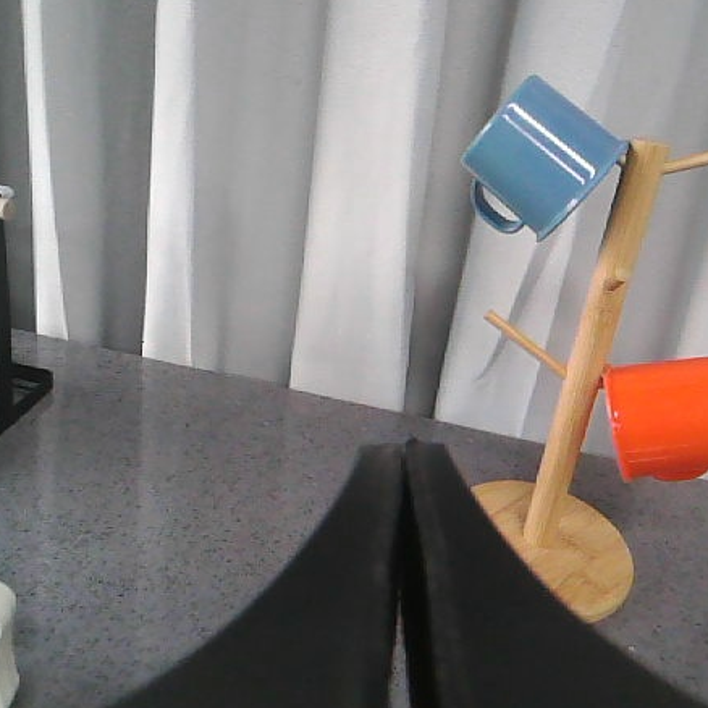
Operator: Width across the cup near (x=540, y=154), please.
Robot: 0.066 meters
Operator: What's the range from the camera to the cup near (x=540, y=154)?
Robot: 0.430 meters
